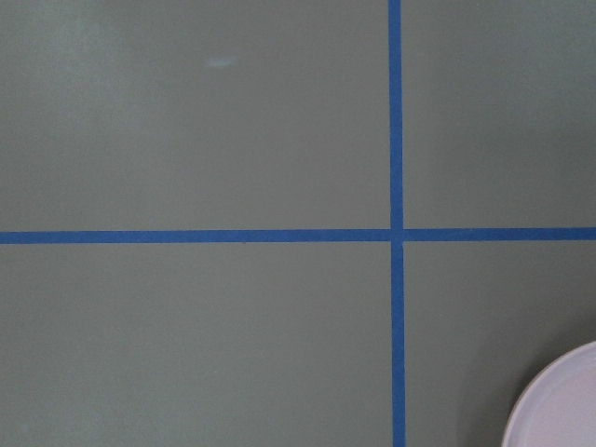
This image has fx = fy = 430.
the point at (532, 194) depth (from camera) ... 34.6 cm.
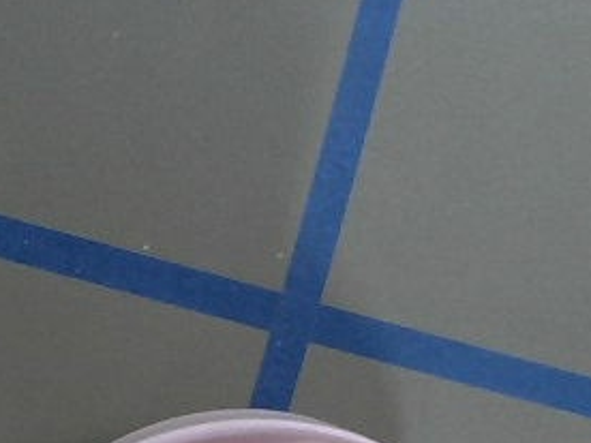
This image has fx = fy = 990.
the point at (407, 180) depth (from camera) ... 23.4 cm.
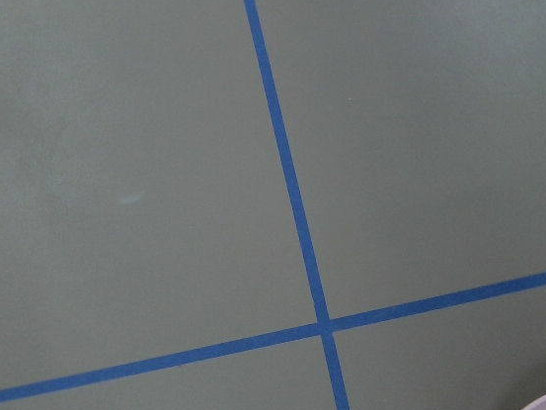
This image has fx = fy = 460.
the point at (518, 287) depth (from camera) ... 37.0 cm.
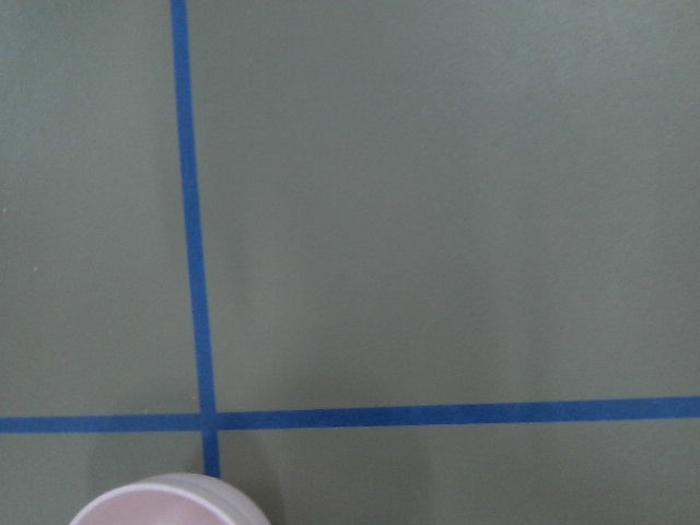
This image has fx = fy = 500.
the point at (494, 286) depth (from camera) ... 25.7 cm.
